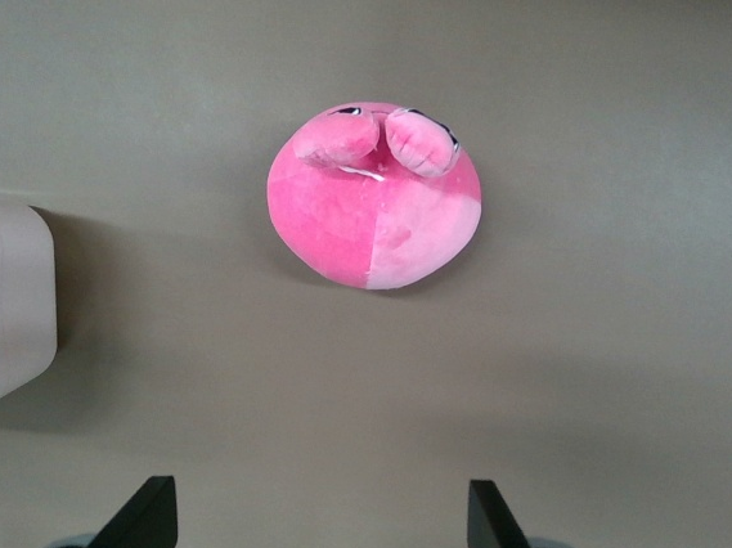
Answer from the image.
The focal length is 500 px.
Q1. Give me the width of the toy at (376,192), please. I need it in inches. Number only.
A1. 6.5

Q2. How far is the toy at (376,192) from where the picture was taken in inches? Number only.
A2. 14.9

